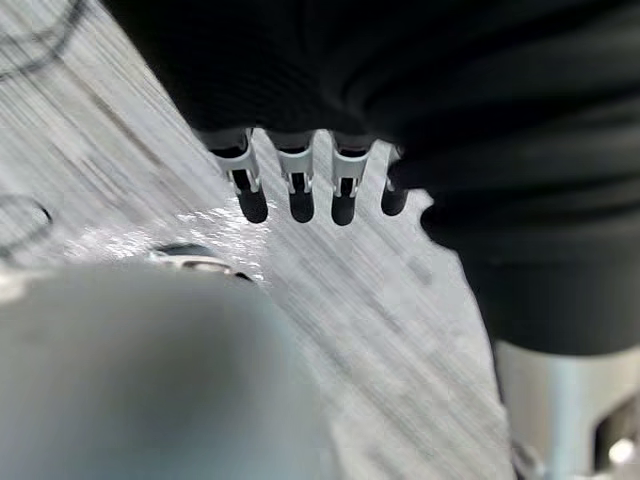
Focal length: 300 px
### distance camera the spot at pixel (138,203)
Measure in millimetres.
523 mm

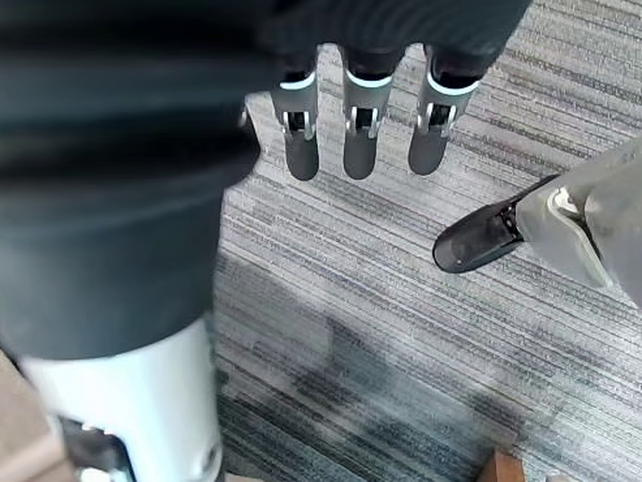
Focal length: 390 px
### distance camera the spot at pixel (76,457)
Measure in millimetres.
75 mm

